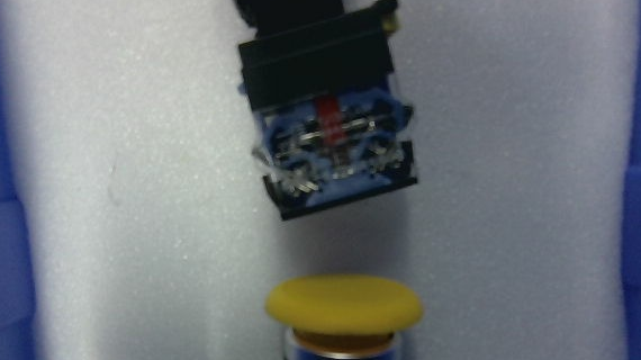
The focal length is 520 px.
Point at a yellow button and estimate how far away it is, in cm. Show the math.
Pixel: (317, 304)
Edges: (265, 304), (421, 304)
Span in pixels = 421 - 265 = 156 px
Real span ≈ 4.2 cm
Distance = focal length × real span / span in pixels = 520 × 4.2 / 156 = 14.0 cm
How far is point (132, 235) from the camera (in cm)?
14.7
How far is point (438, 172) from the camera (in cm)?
14.6
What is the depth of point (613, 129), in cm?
14.4
